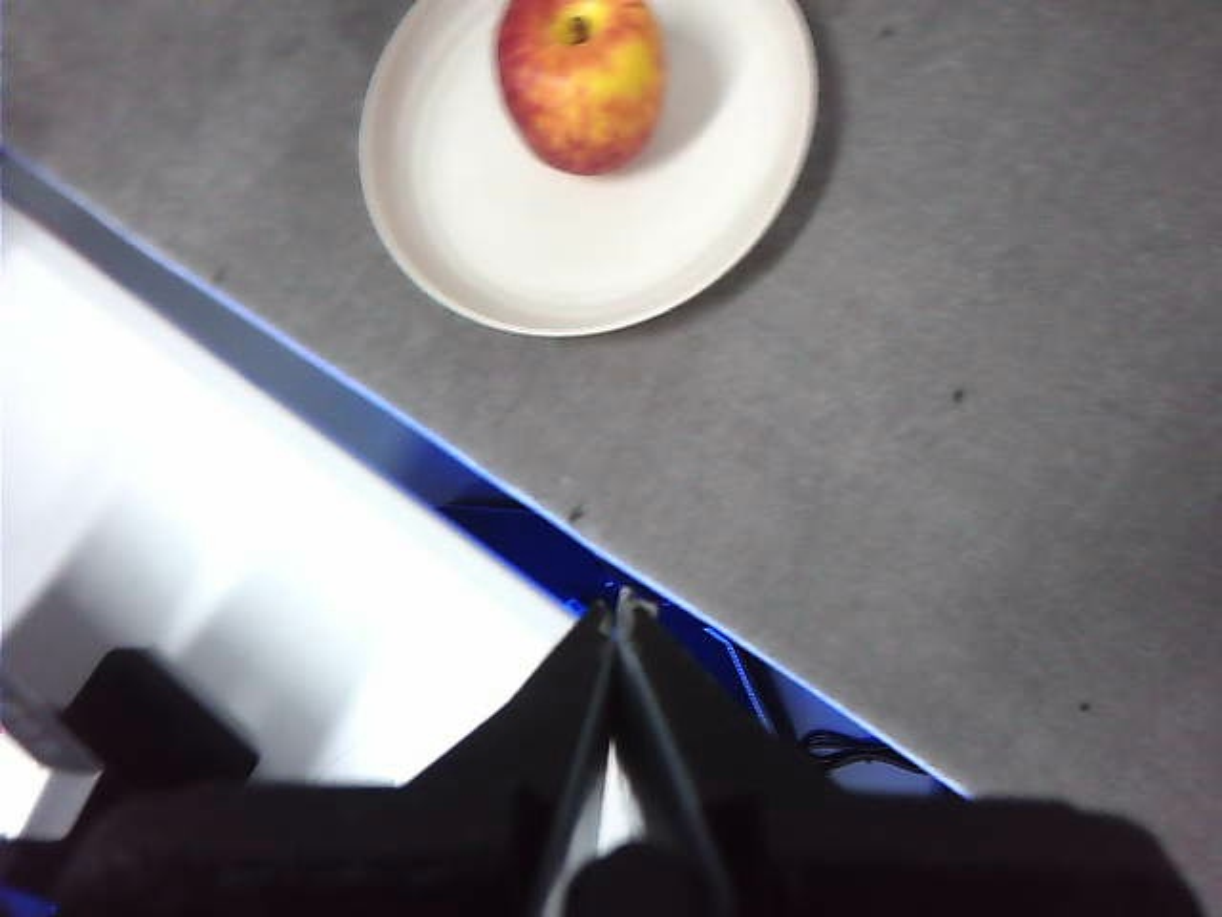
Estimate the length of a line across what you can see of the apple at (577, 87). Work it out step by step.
Actual size ≈ 6.5 cm
Edge pixels: (501, 87), (663, 87)
Size in the image = 663 − 501 = 162 px
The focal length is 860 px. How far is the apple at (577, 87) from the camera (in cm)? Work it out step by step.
Depth = focal length × actual size ÷ size in the image = 860 × 6.5 ÷ 162 = 34.5 cm
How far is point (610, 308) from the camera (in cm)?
37.1
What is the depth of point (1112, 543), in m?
0.33
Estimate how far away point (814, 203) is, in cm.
37.2
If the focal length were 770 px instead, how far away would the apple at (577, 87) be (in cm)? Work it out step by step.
Depth = focal length × actual size ÷ size in the image = 770 × 6.5 ÷ 162 = 30.9 cm
